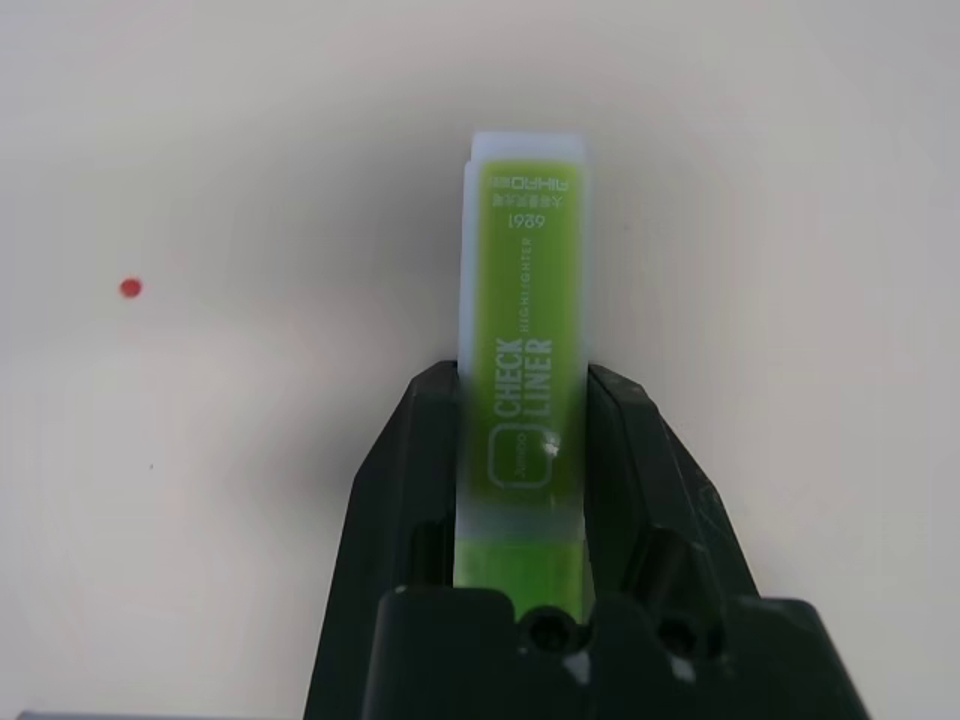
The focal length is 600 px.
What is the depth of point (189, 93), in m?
0.123
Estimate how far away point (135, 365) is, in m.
0.120
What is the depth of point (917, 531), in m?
0.115
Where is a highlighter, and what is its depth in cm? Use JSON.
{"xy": [525, 330], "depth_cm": 10.3}
